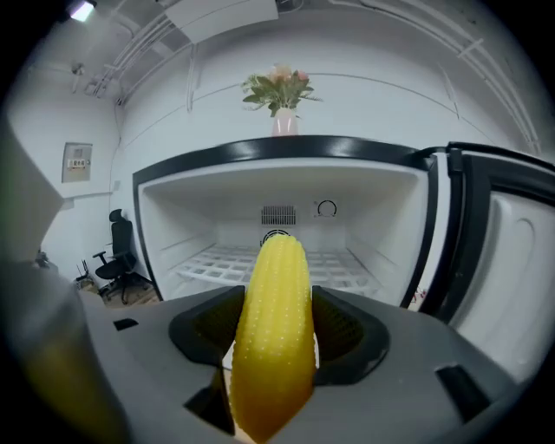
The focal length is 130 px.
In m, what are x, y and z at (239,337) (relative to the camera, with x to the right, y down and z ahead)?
(-0.025, 0.076, 0.066)

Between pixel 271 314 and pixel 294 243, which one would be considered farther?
pixel 294 243

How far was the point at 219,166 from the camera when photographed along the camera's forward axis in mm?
121

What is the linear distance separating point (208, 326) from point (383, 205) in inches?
8.98

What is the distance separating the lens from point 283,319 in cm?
7.2

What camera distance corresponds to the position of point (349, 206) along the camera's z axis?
0.29 metres

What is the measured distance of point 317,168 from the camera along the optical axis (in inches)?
4.44

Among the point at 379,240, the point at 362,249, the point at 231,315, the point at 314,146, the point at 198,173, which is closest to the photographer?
the point at 231,315

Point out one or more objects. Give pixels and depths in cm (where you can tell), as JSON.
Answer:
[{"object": "corn", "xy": [273, 334], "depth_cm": 6.5}, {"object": "office chair", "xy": [118, 247]}]

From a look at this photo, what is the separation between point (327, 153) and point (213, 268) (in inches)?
9.78

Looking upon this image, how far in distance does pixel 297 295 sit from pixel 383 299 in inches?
6.38

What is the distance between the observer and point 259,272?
9.9 cm

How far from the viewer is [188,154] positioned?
0.405 feet

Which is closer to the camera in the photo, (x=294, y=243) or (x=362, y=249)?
(x=294, y=243)

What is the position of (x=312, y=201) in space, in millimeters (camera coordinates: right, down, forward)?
(85, -48, 313)

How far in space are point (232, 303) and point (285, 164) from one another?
0.386ft

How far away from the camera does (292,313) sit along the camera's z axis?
0.08 metres

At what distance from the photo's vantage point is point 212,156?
4.74 inches
